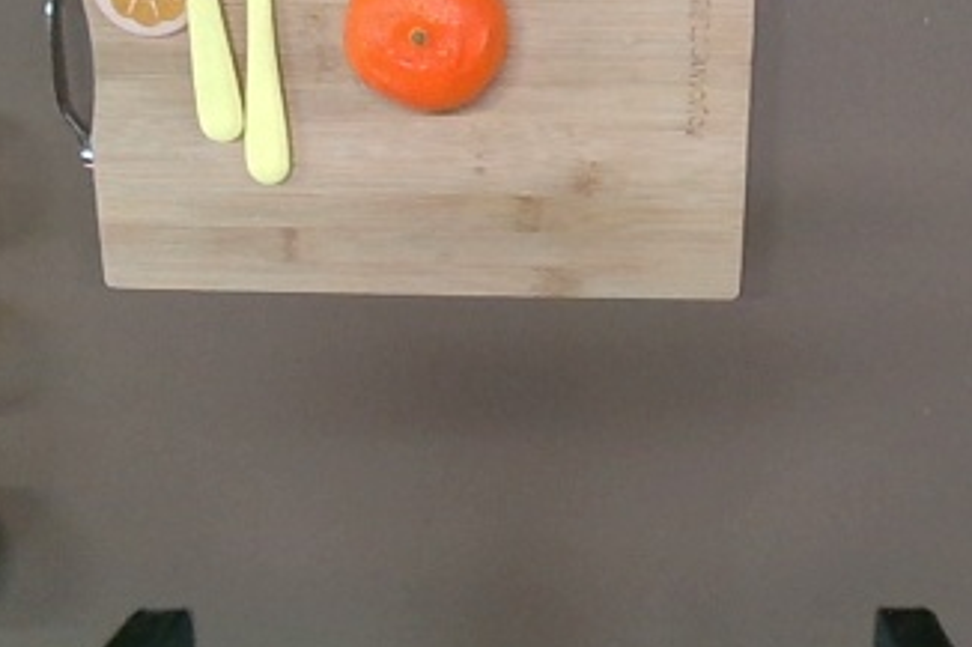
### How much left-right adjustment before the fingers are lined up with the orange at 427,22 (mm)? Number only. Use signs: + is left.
71

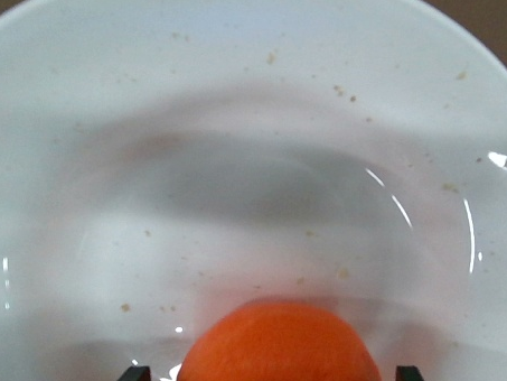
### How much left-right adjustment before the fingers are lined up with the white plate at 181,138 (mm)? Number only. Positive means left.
29

